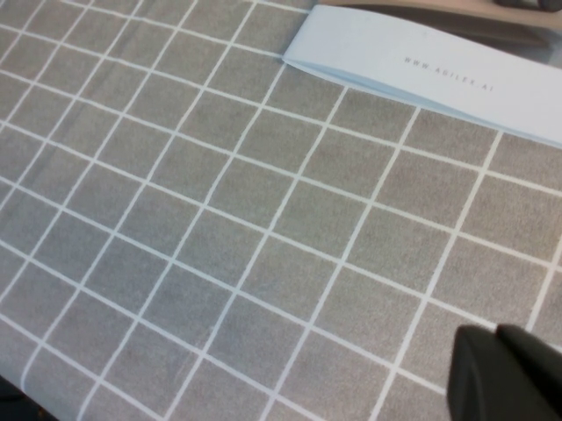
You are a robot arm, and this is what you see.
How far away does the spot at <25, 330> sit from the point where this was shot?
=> ~0.342m.
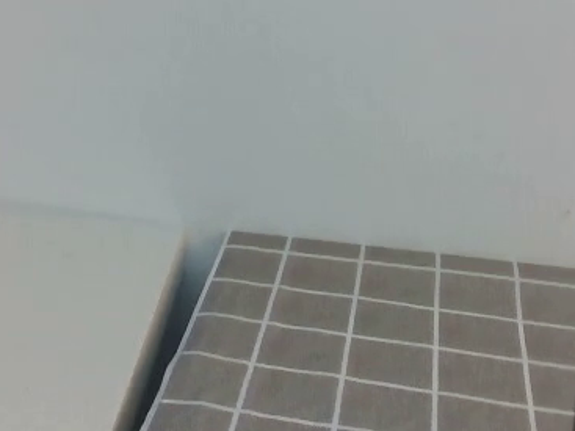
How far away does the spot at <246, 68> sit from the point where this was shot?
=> ~0.596m.
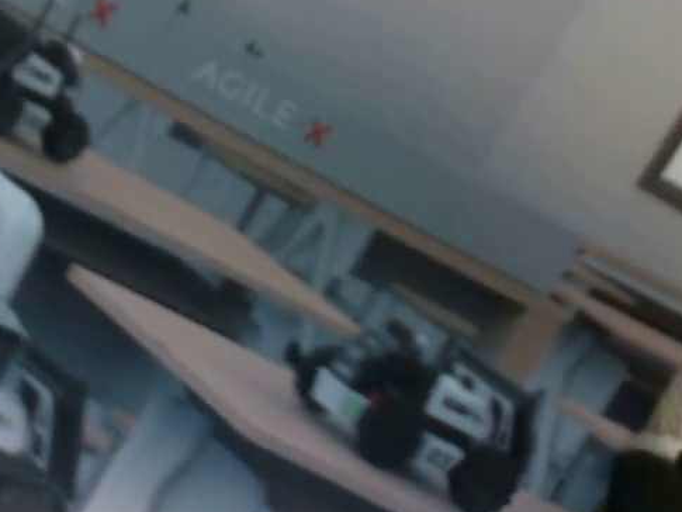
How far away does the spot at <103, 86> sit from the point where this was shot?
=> ~0.135m.
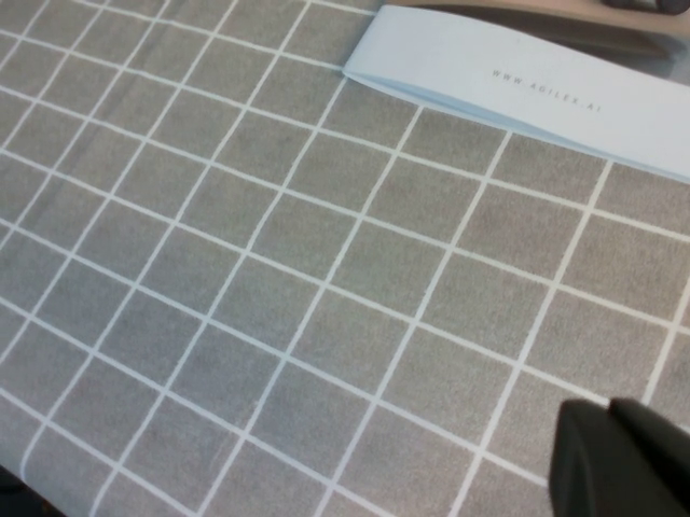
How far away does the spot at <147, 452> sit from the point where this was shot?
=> ~0.313m.
